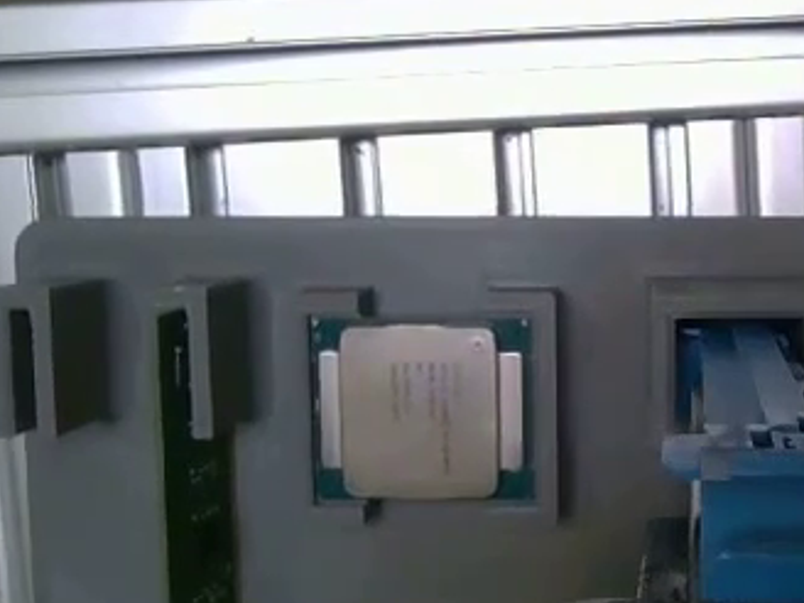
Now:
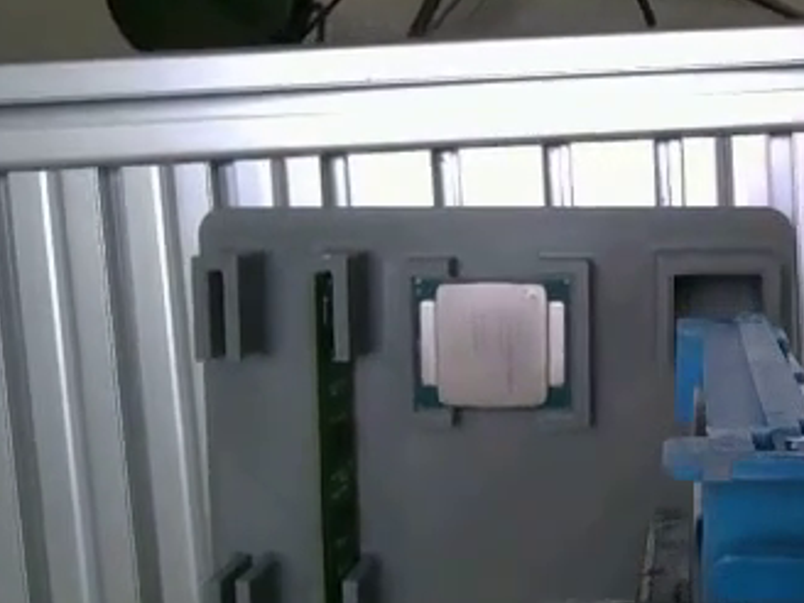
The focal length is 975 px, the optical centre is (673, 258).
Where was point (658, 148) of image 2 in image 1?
[654, 135]
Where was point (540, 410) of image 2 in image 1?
[489, 502]
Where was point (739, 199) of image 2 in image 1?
[765, 207]
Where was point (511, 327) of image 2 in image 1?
[446, 387]
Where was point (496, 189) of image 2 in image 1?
[431, 193]
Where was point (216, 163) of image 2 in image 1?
[49, 155]
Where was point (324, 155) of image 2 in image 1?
[194, 145]
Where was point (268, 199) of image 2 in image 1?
[116, 207]
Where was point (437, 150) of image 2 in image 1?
[350, 138]
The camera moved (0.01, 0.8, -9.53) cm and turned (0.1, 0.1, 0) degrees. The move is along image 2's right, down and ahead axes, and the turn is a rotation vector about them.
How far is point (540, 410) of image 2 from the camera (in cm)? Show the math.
In image 1: (489, 502)
Lens distortion: small
With the camera's turn undone = (489, 502) rotated by (-0.1, -0.1, 0) degrees = (487, 504)
Shift in y = 504 - 410 = 94 px
Pixels from centre = 504 - 258 = 246 px
Depth = (focal length · move down - pixels from centre · move ahead) / shift = (975 · 0.8 - 246 · (-9.53)) / 94 = (780 - (-2344.38)) / 94 = 3124.38 / 94 = 33.2 cm
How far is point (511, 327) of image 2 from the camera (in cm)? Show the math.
In image 1: (446, 387)
Lens distortion: small
With the camera's turn undone = (446, 387) rotated by (-0.1, -0.1, 0) degrees = (444, 389)
Shift in x = 444 - 511 = -67 px
Pixels from centre = 444 - 673 = -229 px
Depth = (focal length · move right - pixels from centre · move ahead) / shift = (975 · 0.01 - (-229) · (-9.53)) / (-67) = (9.75 - 2182.37) / (-67) = -2172.62 / (-67) = 32.4 cm
